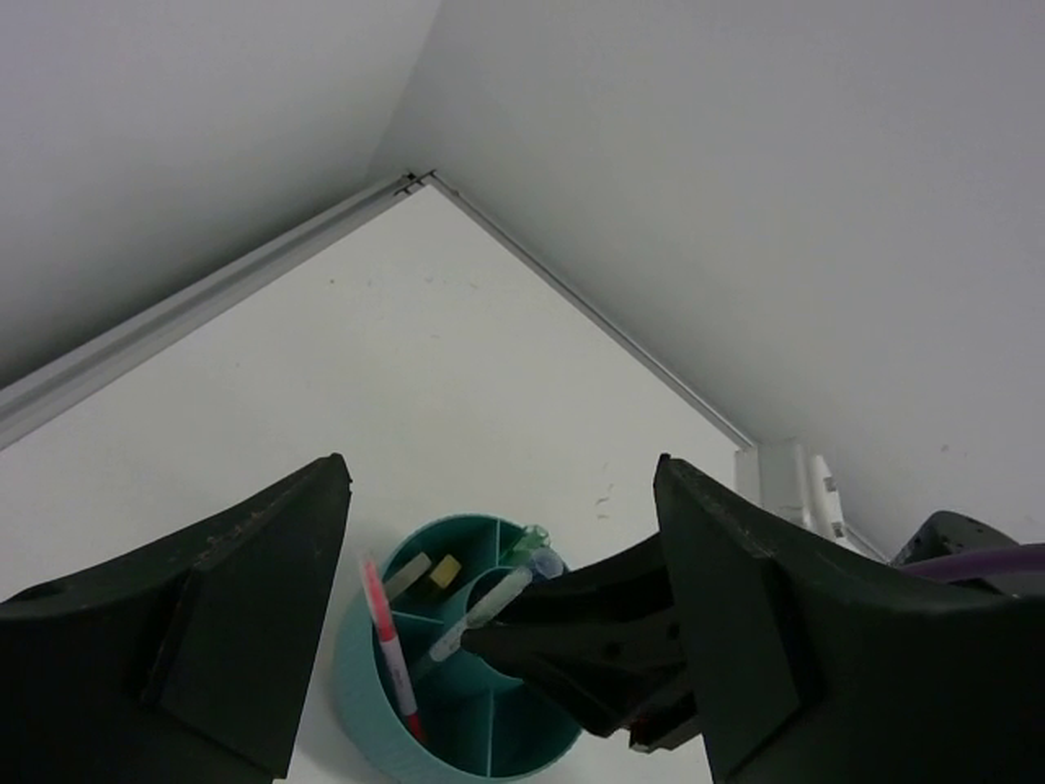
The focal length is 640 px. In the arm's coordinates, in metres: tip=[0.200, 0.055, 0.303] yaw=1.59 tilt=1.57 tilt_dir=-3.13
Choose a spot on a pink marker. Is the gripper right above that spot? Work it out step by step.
Pink marker: pixel (371, 580)
Going straight down, the gripper lands at: (224, 735)
Offset right in the image ≈ 0.035 m
Offset up in the image ≈ 0.056 m
Image right, in the arm's axes = (cos(yaw), sin(yaw)) = (cos(1.59), sin(1.59)) = (-0.019, 1.000)
Image up, in the arm's axes = (-sin(yaw), cos(yaw)) = (-1.000, -0.019)
Move = offset right * image right + offset up * image up = 0.035 * (-0.019, 1.000) + 0.056 * (-1.000, -0.019) = (-0.057, 0.034) m
New position = tip + move = (0.200, 0.055) + (-0.057, 0.034) = (0.143, 0.089) m
Distance to move = sqrt((-0.057)^2 + 0.034^2) = 0.066 m
Lined up (within 0.02 m)? 0.066 >= 0.02, so no
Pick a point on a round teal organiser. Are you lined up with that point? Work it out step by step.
Round teal organiser: pixel (469, 698)
Going straight down, the gripper lands at: (224, 735)
Offset right in the image ≈ 0.111 m
Offset up in the image ≈ 0.017 m
Image right, in the arm's axes = (cos(yaw), sin(yaw)) = (cos(1.59), sin(1.59)) = (-0.019, 1.000)
Image up, in the arm's axes = (-sin(yaw), cos(yaw)) = (-1.000, -0.019)
Move = offset right * image right + offset up * image up = 0.111 * (-0.019, 1.000) + 0.017 * (-1.000, -0.019) = (-0.019, 0.111) m
New position = tip + move = (0.200, 0.055) + (-0.019, 0.111) = (0.181, 0.166) m
Distance to move = sqrt((-0.019)^2 + 0.111^2) = 0.113 m
Lined up (within 0.02 m)? 0.113 >= 0.02, so no
